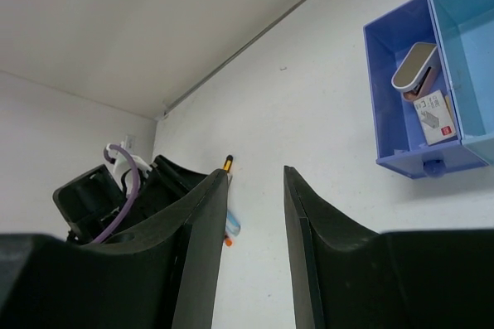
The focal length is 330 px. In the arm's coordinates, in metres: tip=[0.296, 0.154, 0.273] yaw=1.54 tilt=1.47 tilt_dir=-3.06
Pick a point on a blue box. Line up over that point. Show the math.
Blue box: pixel (481, 7)
Going straight down, the gripper lands at: (468, 249)
Offset right in the image ≈ 0.092 m
Offset up in the image ≈ 0.221 m
Image right, in the arm's axes = (cos(yaw), sin(yaw)) = (cos(1.54), sin(1.54)) = (0.031, 1.000)
Image up, in the arm's axes = (-sin(yaw), cos(yaw)) = (-1.000, 0.031)
Move = offset right × image right + offset up × image up = 0.092 × (0.031, 1.000) + 0.221 × (-1.000, 0.031) = (-0.218, 0.099) m
Goal = tip + move = (0.296, 0.154) + (-0.218, 0.099) = (0.078, 0.253) m
Distance to move = √((-0.218)² + 0.099²) = 0.239 m
Already lined up (within 0.02 m)? 0.239 ≥ 0.02, so no
